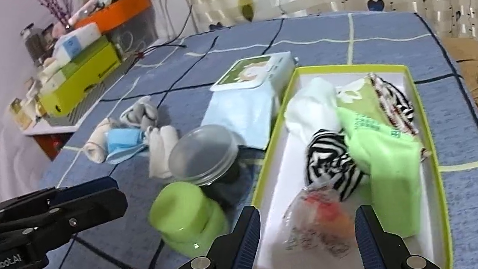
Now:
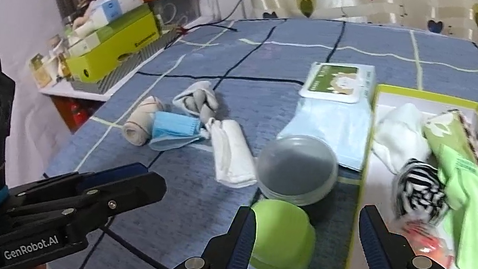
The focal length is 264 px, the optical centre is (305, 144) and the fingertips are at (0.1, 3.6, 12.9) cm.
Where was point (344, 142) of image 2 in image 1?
[251, 125]
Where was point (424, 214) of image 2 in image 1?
[329, 181]
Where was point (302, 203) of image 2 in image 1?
[203, 183]
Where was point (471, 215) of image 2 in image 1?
[379, 175]
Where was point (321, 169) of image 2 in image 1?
[219, 151]
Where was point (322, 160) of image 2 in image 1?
[221, 143]
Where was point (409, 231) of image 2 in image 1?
[307, 199]
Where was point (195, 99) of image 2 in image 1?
[135, 113]
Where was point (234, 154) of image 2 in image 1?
[167, 154]
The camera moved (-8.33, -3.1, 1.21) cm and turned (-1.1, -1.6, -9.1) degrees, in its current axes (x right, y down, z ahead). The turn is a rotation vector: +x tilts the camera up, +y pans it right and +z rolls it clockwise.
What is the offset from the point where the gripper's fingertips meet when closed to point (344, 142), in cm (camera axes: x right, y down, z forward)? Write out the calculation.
Same point in image 1: (251, 125)
Lens distortion: small
With the camera's turn undone = (251, 125) rotated by (1.1, 1.6, 9.1) degrees = (263, 112)
Shift in x = 263 - 344 = -81 px
Pixels from centre = 263 - 305 = -42 px
Depth = (focal length * move right - pixels from centre * move ahead) / shift = (264 * (-8.33) - (-42) * 1.21) / (-81) = (-2199.12 - (-50.82)) / (-81) = -2148.3 / (-81) = 26.5 cm
Right of the camera = (x - centre x) * depth / focal length = (344 - 305) * 26.5 / 264 = 3.9 cm
Down from the camera = (y - centre y) * depth / focal length = (142 - 144) * 26.5 / 264 = -0.2 cm
From the fingertips = (right, down, depth) - fingertips = (3.9, -0.2, 26.5) - (0.1, 3.6, 12.9) = (3.8, -3.8, 13.6) cm
If I closed now, would that point be between the fingertips? no
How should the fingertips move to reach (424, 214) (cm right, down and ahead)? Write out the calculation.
Same point in image 1: (329, 181)
Lens distortion: too large to triangulate
Depth ~ 21.3 cm
Right of the camera ~ 10.6 cm
Down from the camera ~ 6.3 cm
From the fingertips = (right, down, depth) - fingertips = (10.6, 6.3, 21.3) - (0.1, 3.6, 12.9) = (10.5, 2.7, 8.4) cm
If I closed now, would that point be between the fingertips? no
